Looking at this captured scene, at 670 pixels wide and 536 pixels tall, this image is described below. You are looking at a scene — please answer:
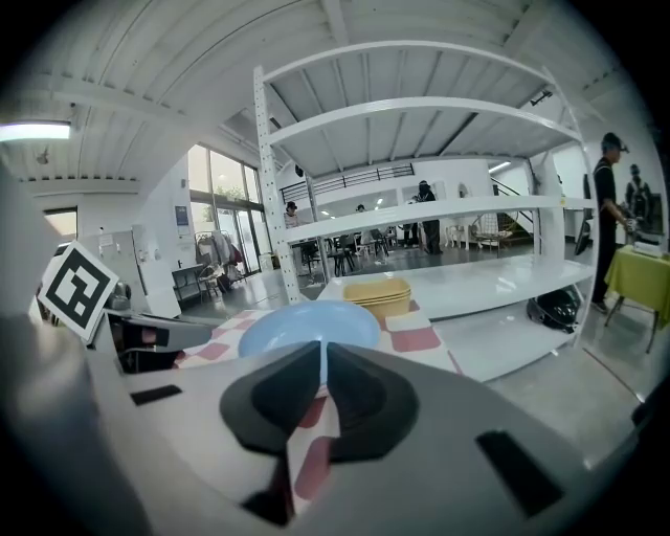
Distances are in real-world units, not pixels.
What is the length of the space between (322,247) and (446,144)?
1.101 meters

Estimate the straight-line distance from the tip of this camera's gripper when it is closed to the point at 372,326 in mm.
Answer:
192

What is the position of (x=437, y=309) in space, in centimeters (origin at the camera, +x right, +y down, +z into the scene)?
(43.0, 16.4, 52.8)

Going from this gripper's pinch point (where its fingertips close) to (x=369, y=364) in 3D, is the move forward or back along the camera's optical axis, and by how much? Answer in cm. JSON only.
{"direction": "back", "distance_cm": 3.6}

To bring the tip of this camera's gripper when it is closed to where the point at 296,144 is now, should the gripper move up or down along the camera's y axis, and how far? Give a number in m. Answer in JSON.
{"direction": "up", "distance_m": 0.619}

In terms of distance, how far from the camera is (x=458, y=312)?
0.507m

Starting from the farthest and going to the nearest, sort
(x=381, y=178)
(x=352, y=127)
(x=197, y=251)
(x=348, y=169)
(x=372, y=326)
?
1. (x=381, y=178)
2. (x=197, y=251)
3. (x=348, y=169)
4. (x=352, y=127)
5. (x=372, y=326)

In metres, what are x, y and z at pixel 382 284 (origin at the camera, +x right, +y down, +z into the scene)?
(0.159, 0.049, 0.429)

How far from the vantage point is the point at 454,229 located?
3.190 meters

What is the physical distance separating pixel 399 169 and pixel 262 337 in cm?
711.8

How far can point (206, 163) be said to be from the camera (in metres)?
3.424

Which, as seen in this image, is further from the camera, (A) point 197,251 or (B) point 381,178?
(B) point 381,178

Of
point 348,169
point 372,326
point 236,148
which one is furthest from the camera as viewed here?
point 236,148

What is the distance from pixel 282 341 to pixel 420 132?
3.527ft

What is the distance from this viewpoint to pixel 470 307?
0.494 meters

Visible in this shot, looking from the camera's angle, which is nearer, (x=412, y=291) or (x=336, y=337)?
(x=336, y=337)

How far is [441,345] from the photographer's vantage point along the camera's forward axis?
0.210 metres

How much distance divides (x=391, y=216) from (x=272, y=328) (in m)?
0.485

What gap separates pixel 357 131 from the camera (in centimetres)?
59.1

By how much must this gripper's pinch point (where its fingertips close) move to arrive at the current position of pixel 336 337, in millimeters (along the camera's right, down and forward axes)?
(28, 85, 186)

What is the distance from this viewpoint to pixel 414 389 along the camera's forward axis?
0.152ft

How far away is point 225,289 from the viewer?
3.233 m

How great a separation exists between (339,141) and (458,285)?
3.056 feet

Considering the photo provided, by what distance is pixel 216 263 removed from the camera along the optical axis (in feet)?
10.581

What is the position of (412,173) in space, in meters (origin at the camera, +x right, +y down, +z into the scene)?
(3.429, -3.695, 5.239)

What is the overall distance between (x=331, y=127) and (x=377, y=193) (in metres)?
5.953

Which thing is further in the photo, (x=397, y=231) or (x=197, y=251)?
(x=397, y=231)
